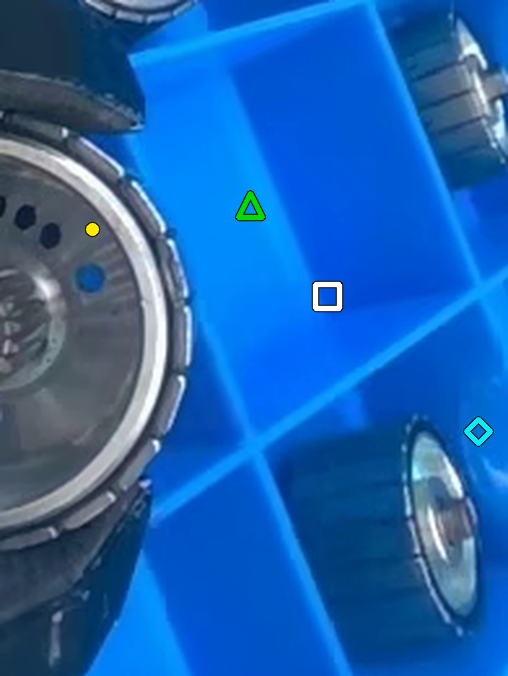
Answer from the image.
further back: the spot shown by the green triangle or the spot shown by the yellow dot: spot shown by the green triangle
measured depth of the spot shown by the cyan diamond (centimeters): 18
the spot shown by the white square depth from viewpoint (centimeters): 19
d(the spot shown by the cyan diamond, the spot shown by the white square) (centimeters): 4
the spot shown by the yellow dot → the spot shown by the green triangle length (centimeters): 9
